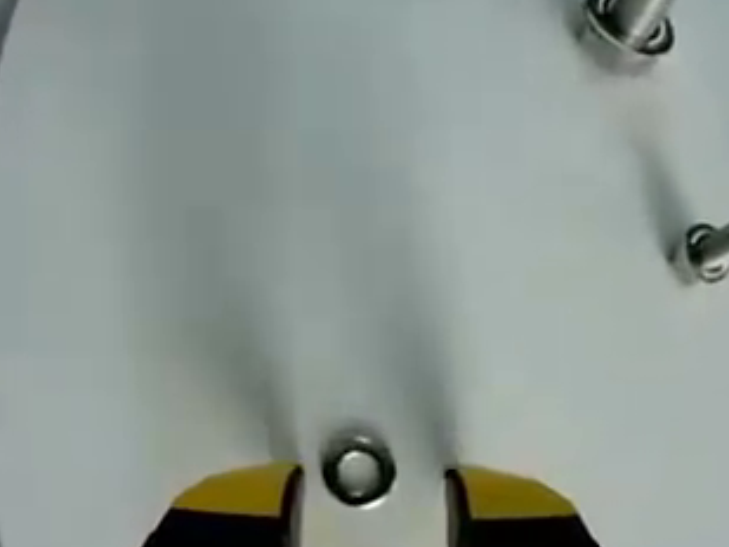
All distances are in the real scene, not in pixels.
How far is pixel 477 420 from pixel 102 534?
114 millimetres

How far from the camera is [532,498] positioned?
8.8 cm

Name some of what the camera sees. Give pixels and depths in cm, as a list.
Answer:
- worktop (289, 100): 15.4 cm

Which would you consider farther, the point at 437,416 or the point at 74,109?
the point at 74,109

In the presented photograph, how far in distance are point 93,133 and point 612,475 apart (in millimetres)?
200

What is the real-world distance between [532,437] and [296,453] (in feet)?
0.209

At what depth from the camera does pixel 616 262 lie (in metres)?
0.139

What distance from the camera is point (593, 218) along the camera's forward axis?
0.467 feet

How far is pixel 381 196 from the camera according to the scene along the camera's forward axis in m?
0.145

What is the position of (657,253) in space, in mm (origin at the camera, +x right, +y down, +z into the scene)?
(92, -6, 139)

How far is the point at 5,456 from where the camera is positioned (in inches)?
4.91

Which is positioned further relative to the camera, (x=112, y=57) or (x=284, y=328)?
(x=112, y=57)

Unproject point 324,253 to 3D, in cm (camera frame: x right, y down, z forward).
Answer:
(-1.1, -0.6, 14.1)

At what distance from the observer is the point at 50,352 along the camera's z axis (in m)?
0.134

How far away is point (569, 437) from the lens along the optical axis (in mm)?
126

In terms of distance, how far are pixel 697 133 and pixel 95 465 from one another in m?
0.230

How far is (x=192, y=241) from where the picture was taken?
0.142 m
